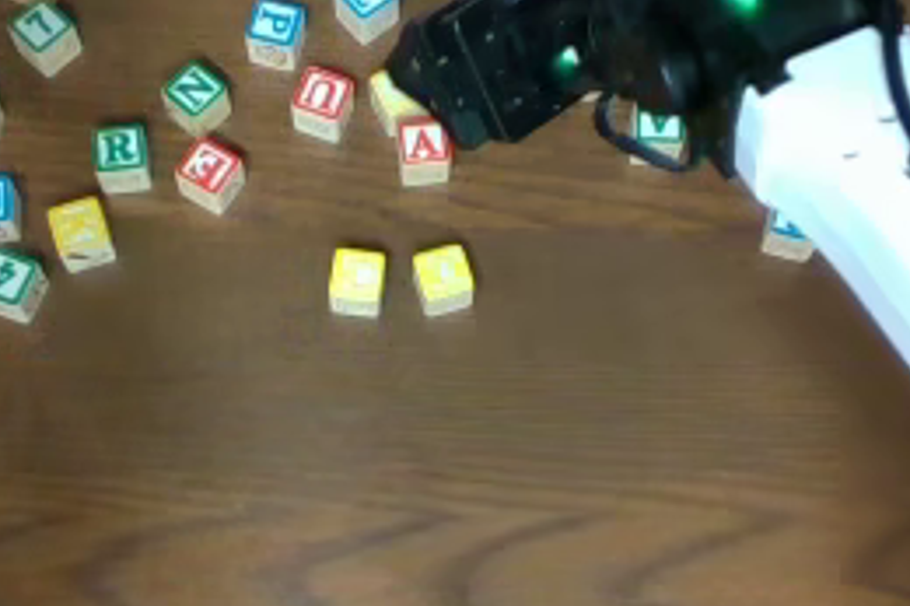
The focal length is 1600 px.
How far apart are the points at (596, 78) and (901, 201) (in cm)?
19.8
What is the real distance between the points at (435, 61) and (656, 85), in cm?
16.0
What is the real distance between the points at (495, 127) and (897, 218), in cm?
24.4
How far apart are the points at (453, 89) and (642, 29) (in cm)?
15.0
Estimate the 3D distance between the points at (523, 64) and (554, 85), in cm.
1.7
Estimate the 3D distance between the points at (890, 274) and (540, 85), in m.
0.241
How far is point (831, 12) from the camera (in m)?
0.554
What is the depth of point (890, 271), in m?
0.519
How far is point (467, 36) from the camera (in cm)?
70.1
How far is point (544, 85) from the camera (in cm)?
72.0
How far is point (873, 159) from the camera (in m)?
0.522
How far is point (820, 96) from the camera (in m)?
0.535
